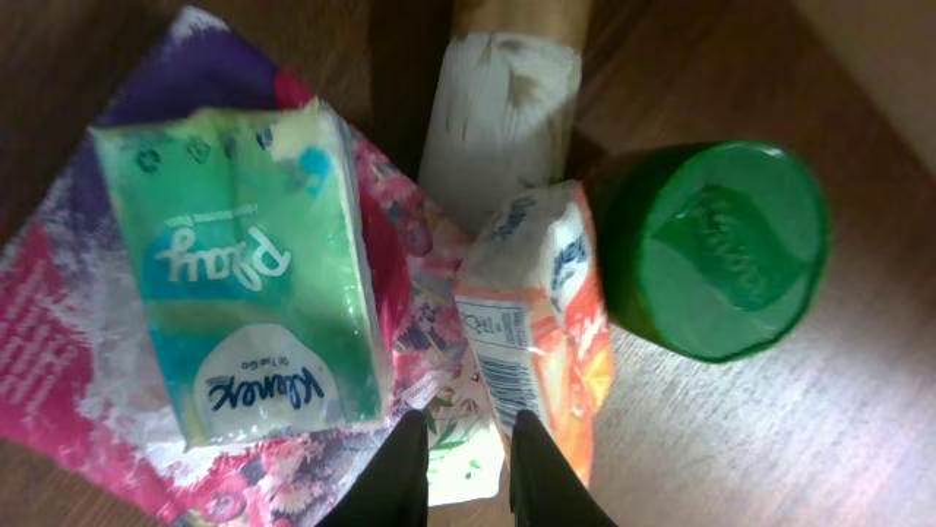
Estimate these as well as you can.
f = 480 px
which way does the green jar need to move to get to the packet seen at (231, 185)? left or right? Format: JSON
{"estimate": "left"}
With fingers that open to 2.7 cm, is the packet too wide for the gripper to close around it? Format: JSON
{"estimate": true}
